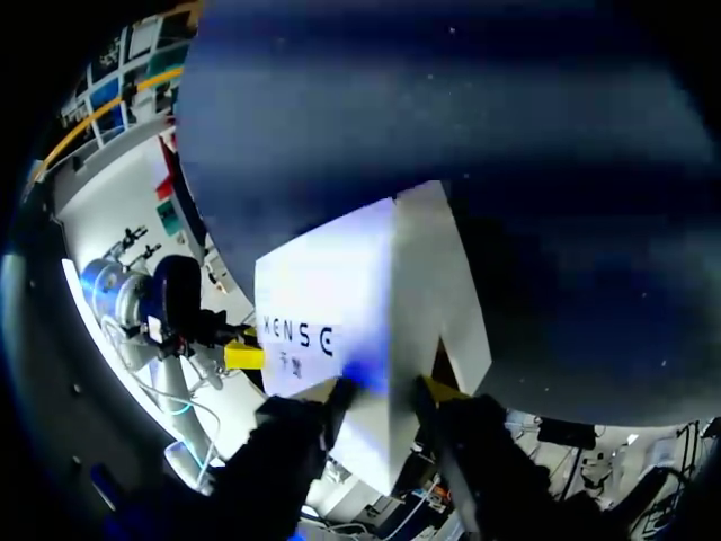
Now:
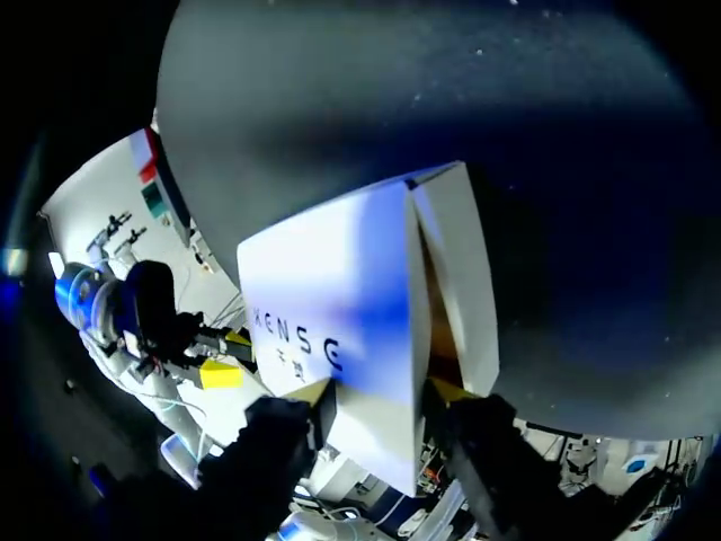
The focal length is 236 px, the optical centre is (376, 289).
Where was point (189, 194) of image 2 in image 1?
[208, 214]
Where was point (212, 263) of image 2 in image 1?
[226, 282]
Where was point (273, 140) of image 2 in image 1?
[286, 170]
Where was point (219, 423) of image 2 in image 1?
[228, 440]
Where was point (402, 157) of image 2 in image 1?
[385, 185]
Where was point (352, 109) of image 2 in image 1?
[346, 148]
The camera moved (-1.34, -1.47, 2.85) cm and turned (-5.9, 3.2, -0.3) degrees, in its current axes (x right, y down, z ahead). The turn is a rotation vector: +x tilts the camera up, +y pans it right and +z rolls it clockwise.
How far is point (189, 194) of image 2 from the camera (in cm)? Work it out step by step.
Same point in image 1: (208, 214)
Lens distortion: too large to triangulate
Depth by eye ≈ 39.5 cm
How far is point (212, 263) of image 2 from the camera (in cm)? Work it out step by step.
Same point in image 1: (226, 282)
Lens distortion: too large to triangulate
Depth by eye ≈ 224.6 cm
